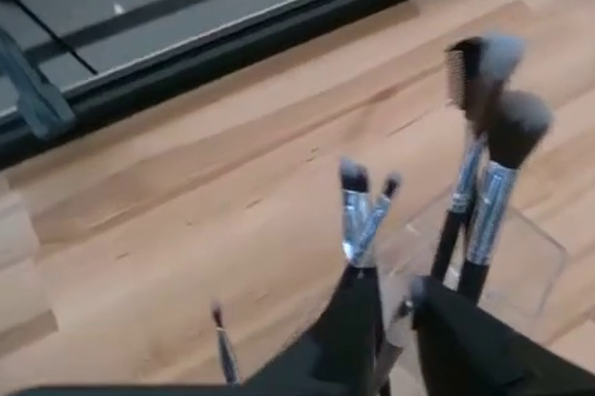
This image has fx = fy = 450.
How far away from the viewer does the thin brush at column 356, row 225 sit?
About 6.1 in
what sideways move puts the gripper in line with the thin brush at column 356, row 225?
0.4 in left
